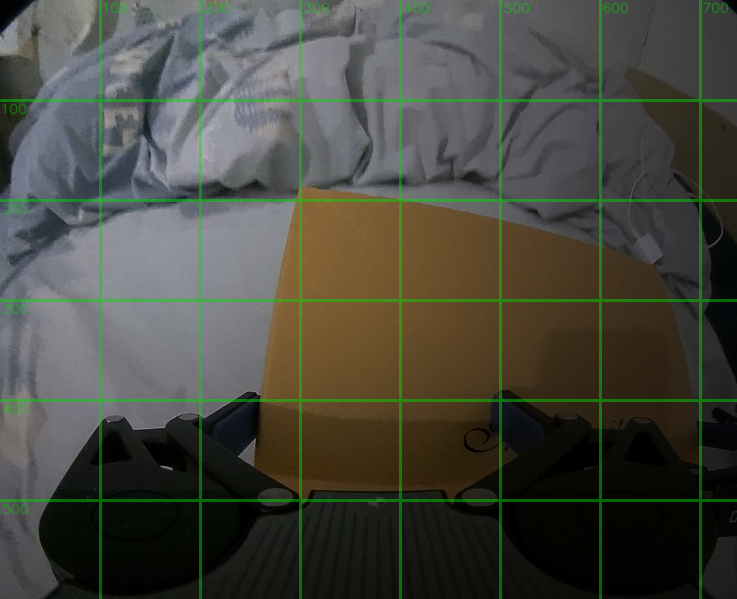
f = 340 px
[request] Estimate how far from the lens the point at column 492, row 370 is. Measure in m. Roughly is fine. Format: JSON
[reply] {"answer_m": 0.15}
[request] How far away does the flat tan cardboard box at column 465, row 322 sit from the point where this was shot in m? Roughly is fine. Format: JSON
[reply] {"answer_m": 0.16}
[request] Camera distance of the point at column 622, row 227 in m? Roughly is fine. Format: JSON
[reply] {"answer_m": 0.50}
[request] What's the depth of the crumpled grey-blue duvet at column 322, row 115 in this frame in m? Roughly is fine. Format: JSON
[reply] {"answer_m": 0.39}
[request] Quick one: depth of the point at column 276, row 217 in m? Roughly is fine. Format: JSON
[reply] {"answer_m": 0.39}
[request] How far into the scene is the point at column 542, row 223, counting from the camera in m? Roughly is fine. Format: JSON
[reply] {"answer_m": 0.48}
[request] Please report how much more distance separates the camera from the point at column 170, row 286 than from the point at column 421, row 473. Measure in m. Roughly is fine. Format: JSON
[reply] {"answer_m": 0.17}
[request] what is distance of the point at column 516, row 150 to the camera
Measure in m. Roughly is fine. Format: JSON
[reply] {"answer_m": 0.49}
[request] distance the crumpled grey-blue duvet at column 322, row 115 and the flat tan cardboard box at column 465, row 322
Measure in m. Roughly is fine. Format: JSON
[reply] {"answer_m": 0.37}
